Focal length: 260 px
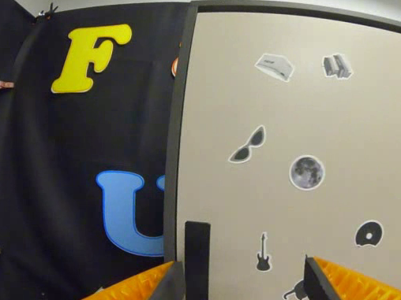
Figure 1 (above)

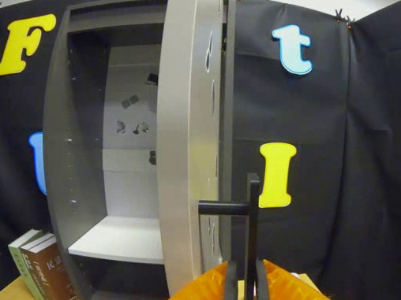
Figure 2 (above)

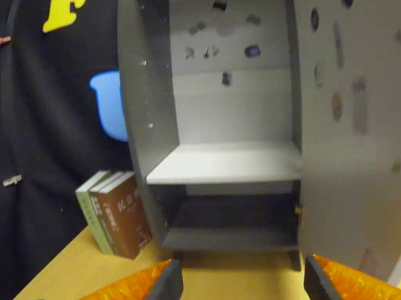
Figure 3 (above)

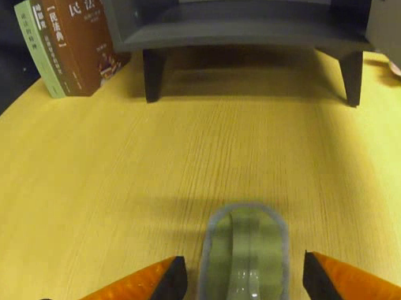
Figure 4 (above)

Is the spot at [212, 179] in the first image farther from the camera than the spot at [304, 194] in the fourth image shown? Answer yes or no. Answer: Yes.
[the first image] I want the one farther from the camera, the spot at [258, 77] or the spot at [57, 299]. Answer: The spot at [57, 299].
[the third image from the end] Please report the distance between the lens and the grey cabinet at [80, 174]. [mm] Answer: 620 mm.
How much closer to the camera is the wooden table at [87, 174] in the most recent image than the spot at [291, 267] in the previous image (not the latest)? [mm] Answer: 255 mm.
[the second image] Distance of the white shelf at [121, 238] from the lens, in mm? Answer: 593 mm.
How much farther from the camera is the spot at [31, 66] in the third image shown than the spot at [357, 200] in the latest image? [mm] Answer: 668 mm.
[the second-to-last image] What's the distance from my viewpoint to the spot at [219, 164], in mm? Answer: 599 mm.
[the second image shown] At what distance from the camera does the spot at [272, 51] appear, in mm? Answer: 1031 mm.
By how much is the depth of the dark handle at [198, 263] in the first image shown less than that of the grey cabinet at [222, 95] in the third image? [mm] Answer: 439 mm.
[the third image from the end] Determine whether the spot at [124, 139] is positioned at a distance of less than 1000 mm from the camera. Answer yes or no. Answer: Yes.
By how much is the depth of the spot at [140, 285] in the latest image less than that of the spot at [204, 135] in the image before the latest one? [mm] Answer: 682 mm.
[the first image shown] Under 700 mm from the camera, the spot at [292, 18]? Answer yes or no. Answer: Yes.
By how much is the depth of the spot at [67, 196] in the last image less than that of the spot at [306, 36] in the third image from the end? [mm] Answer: 728 mm.
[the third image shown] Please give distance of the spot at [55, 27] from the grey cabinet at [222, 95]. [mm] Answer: 851 mm.
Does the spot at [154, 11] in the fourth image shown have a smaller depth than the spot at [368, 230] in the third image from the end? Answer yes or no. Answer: Yes.
